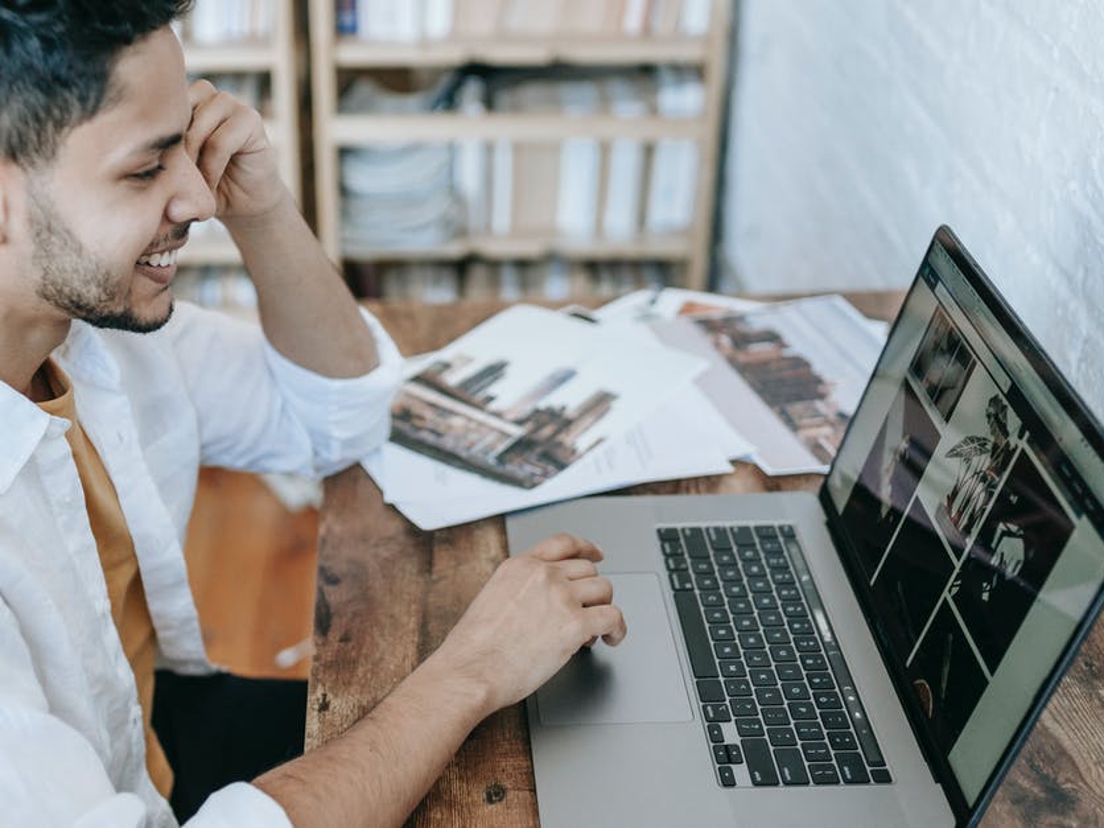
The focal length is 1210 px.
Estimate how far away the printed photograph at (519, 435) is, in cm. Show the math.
Opposite edges: (404, 379), (596, 445)
Physical span ≈ 20.8 cm
Apparent span = √((596 − 404)² + (445 − 379)²) = 203 px
Distance from the camera = focal length × physical span / apparent span = 1210 × 20.8 / 203 = 124.0 cm
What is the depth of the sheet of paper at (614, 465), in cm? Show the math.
Opposite edges: (381, 492), (730, 426)
Physical span ≈ 34.2 cm
Apparent span = √((730 − 381)² + (492 − 426)²) = 355 px
Distance from the camera = focal length × physical span / apparent span = 1210 × 34.2 / 355 = 116.6 cm
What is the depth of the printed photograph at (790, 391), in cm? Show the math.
Opposite edges: (695, 317), (831, 464)
Physical span ≈ 21.7 cm
Apparent span = √((831 − 695)² + (464 − 317)²) = 200 px
Distance from the camera = focal length × physical span / apparent span = 1210 × 21.7 / 200 = 131.3 cm
